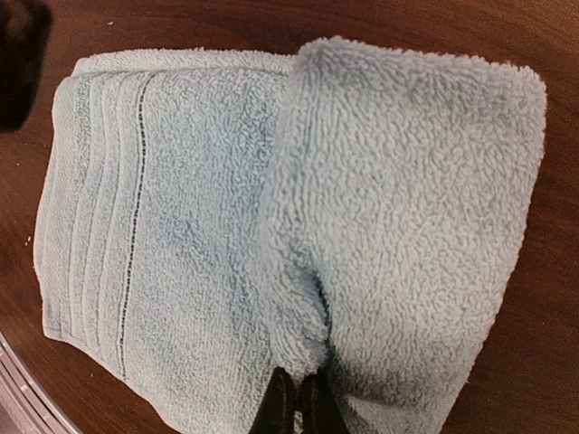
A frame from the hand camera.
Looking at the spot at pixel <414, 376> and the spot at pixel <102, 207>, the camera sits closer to the spot at pixel <414, 376>.
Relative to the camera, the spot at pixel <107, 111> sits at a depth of 5 inches.
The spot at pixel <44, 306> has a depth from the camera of 5 inches.
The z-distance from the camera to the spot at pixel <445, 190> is 2 inches.
